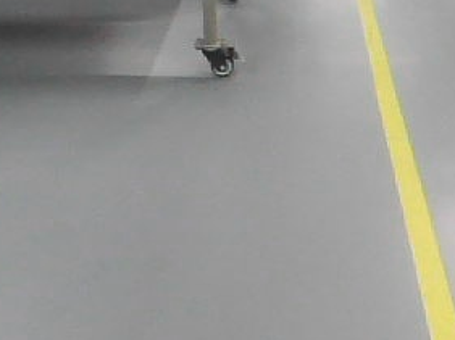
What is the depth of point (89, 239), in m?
1.63
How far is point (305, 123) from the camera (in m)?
2.17
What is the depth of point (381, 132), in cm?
202.2
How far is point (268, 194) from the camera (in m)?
1.79
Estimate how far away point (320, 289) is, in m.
1.49
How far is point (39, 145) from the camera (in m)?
2.04
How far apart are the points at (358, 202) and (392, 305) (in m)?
0.35
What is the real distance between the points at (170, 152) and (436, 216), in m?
0.67
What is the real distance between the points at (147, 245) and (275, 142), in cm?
52.7
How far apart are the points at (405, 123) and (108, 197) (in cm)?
79.9
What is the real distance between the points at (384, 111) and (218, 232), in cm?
67.2
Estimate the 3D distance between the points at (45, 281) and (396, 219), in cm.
73.2
